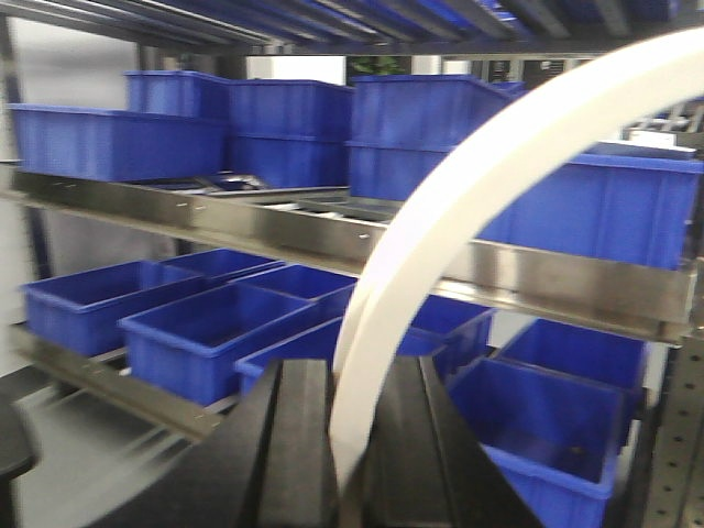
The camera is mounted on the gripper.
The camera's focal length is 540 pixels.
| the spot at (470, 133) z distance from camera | 1358 mm. |
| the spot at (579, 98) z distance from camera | 78 mm. |
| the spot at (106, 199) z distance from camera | 1347 mm. |
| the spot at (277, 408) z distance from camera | 93 mm. |
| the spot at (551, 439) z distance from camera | 1366 mm. |
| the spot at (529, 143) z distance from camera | 80 mm. |
